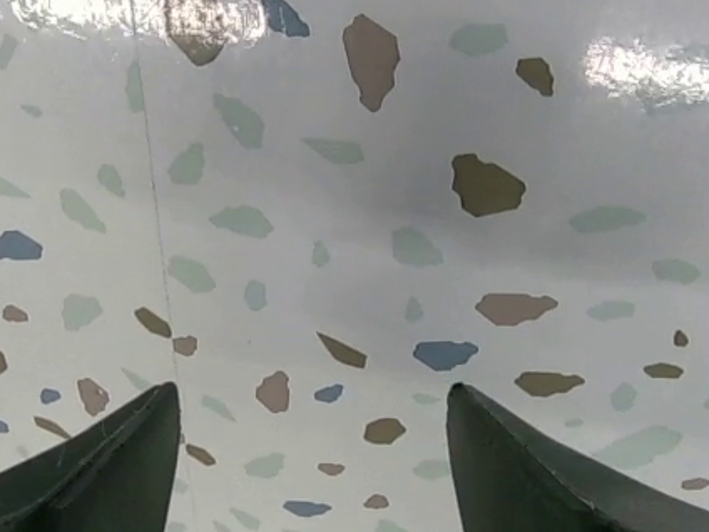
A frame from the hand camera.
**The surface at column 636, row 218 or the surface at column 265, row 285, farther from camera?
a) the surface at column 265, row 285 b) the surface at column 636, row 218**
a

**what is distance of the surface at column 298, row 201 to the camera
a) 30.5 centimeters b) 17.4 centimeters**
b

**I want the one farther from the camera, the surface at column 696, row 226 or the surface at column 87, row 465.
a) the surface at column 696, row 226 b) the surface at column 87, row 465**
a

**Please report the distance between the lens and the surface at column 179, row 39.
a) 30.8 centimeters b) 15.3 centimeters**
b

